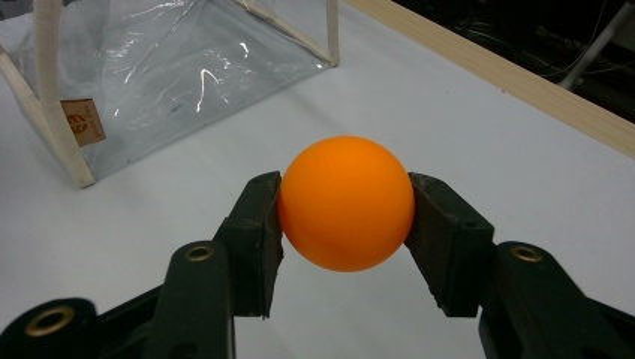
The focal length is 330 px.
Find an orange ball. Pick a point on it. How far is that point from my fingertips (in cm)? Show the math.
Where the fingertips would meet: pixel (342, 198), depth ≈ 11.2 cm
Orange ball: pixel (346, 196), depth ≈ 7.6 cm
Ahead = object depth - fingertip depth = 7.6 - 11.2 = -3.6 cm
Right of the fingertips ≈ -0.2 cm
Down from the fingertips ≈ -0.2 cm
Distance = √(ahead² + right² + down²) = √((-3.6)² + (-0.2)² + (-0.2)²) = 3.6 cm
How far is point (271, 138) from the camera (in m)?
0.265
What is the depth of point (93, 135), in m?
0.221
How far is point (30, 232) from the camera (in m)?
0.203
